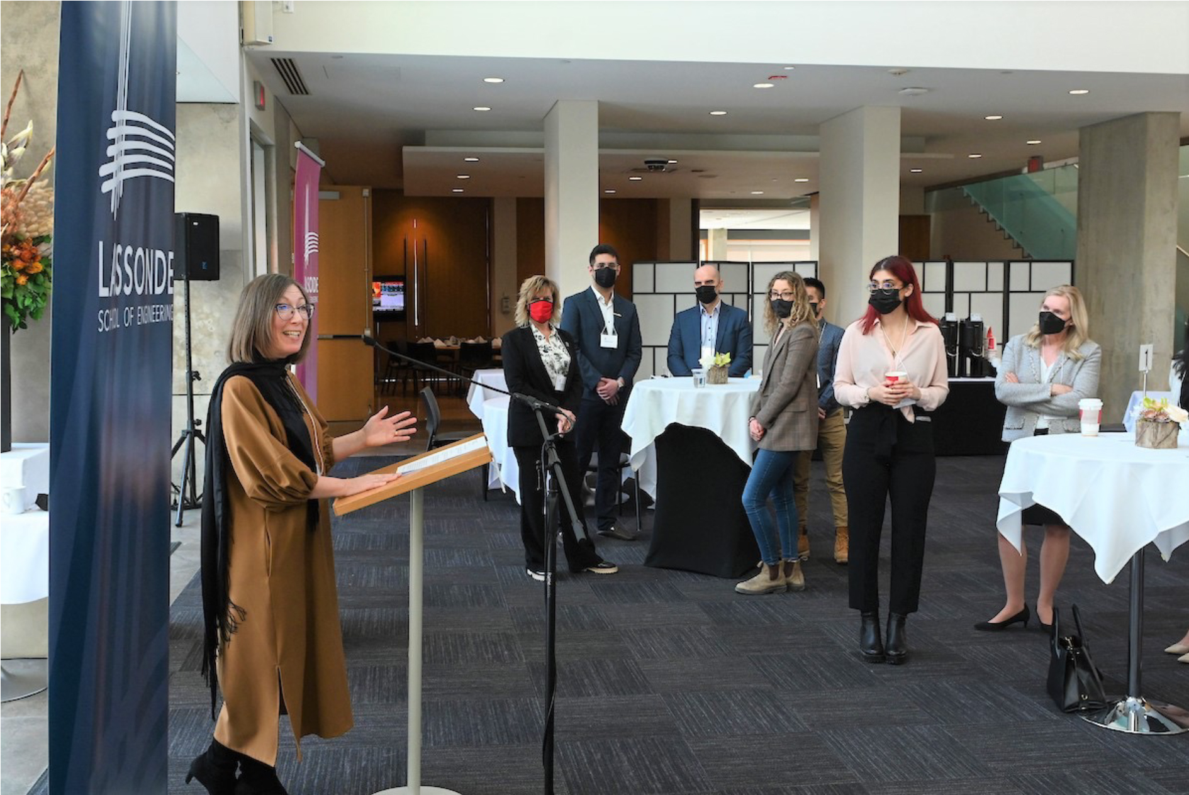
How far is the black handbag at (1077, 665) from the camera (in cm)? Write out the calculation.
Opposite edges: (1056, 608), (1077, 712)
True size ≈ 37.6 cm
Size in the image = √((1077 - 1056)² + (712 - 608)²) = 106 px
Focal length ≈ 1130 px
Depth = focal length · true size / size in the image = 1130 · 37.6 / 106 = 400.8 cm
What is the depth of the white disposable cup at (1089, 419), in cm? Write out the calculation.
Opposite edges: (1090, 398), (1090, 436)
True size ≈ 14.8 cm
Size in the image = 436 - 398 = 38 px
Depth = focal length · true size / size in the image = 1130 · 14.8 / 38 = 440.1 cm
